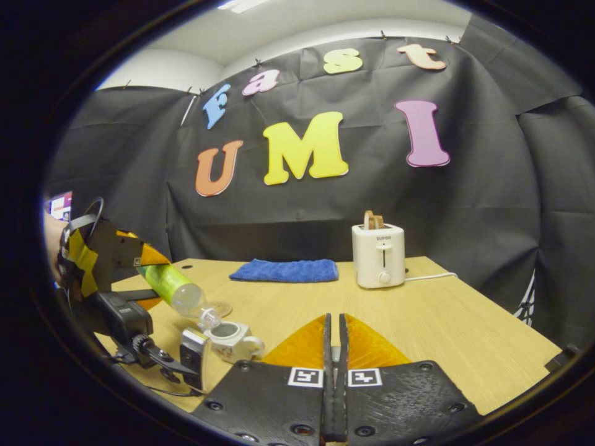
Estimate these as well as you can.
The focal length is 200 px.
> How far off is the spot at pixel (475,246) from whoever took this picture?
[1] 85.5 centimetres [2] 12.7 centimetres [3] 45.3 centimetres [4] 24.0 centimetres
3
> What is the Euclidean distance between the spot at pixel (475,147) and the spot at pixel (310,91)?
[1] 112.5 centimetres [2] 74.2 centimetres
2
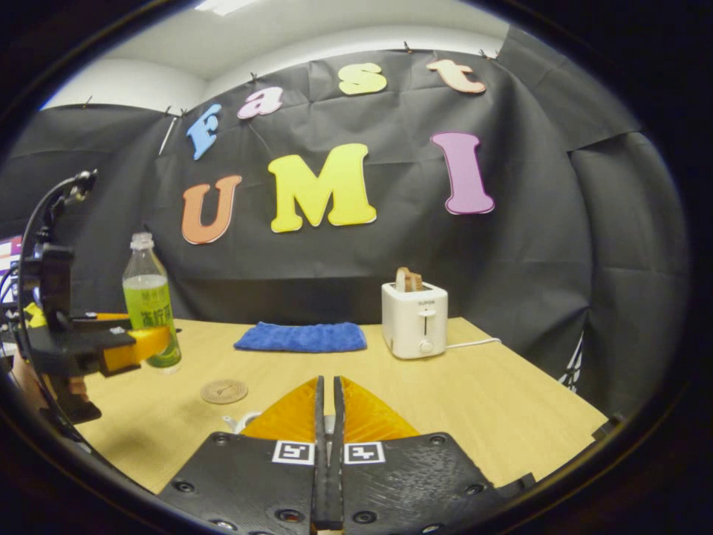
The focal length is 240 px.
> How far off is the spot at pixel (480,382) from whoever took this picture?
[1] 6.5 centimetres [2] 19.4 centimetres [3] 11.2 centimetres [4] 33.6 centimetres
4
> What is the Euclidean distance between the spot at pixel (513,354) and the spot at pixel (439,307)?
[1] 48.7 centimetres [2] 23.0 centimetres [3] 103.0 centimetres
2
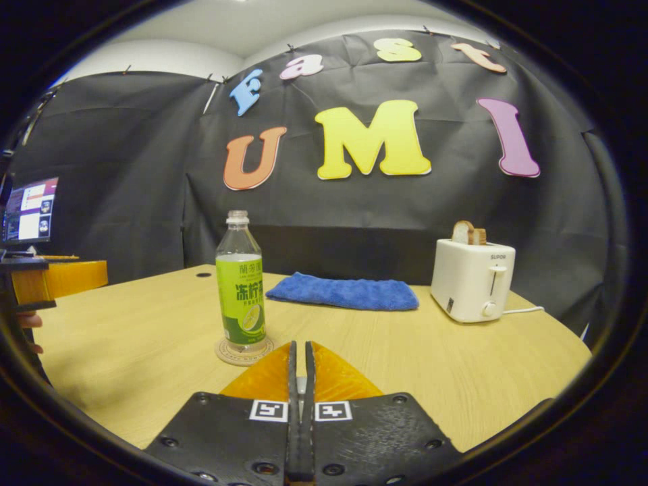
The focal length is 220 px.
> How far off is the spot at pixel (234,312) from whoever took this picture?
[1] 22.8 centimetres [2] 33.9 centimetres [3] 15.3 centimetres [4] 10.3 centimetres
1
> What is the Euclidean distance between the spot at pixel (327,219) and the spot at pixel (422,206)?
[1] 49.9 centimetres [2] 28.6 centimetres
2
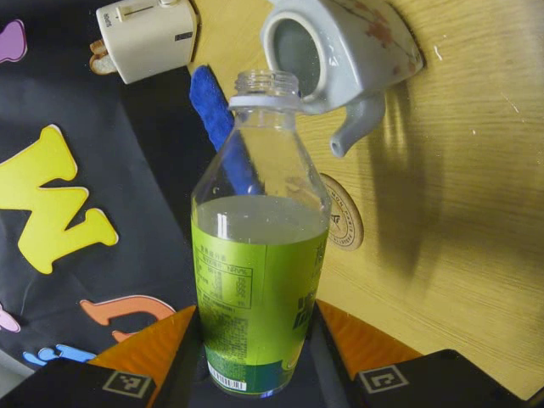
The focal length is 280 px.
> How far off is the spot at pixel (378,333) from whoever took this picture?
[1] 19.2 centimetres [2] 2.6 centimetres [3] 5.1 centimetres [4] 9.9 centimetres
4
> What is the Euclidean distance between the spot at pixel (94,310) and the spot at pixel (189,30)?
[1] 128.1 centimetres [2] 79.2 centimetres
2
